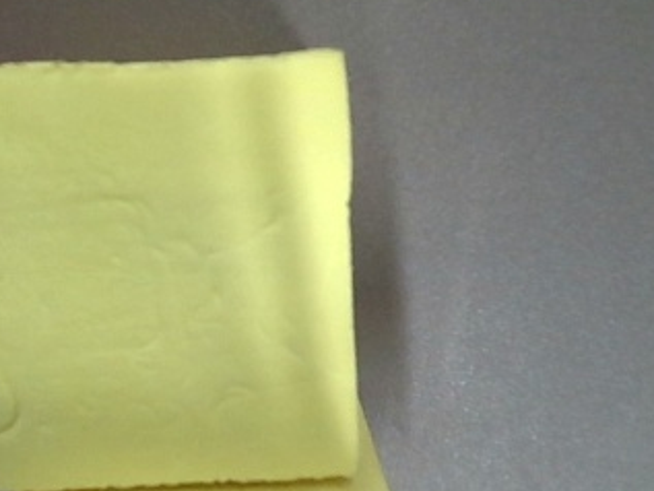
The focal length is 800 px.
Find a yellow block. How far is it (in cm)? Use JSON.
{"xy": [143, 219], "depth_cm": 10.8}
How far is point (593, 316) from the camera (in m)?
0.177
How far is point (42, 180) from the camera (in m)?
0.107
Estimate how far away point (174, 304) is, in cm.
11.0
